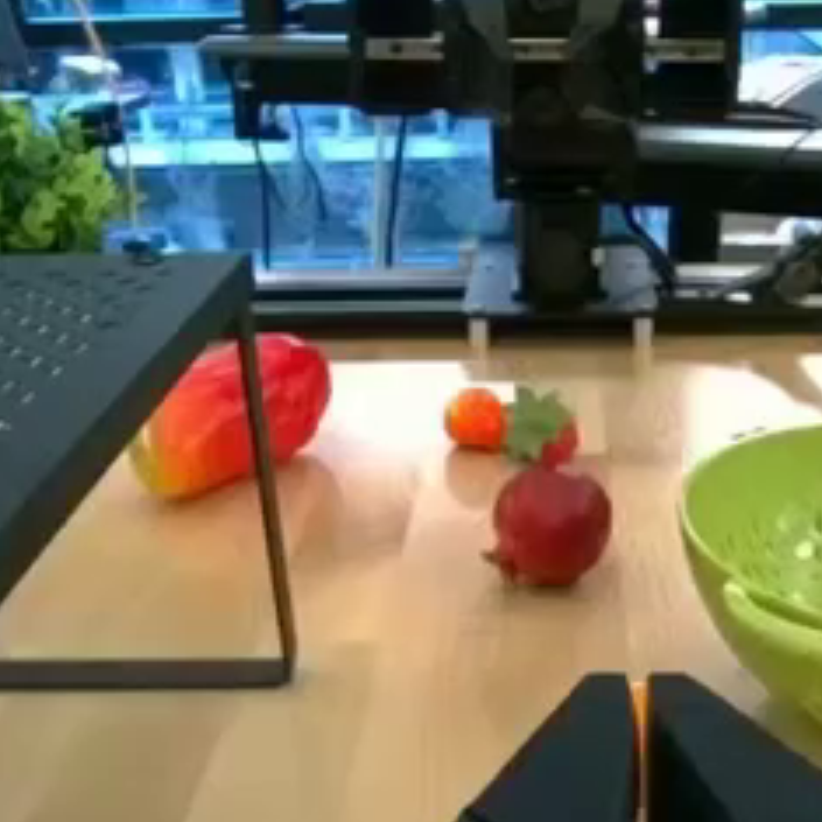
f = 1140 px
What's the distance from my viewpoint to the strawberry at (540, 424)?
about 56.1 centimetres
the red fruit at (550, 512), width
about 4.6 centimetres
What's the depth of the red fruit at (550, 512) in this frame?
about 44.9 centimetres
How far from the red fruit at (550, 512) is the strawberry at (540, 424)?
about 12.0 centimetres
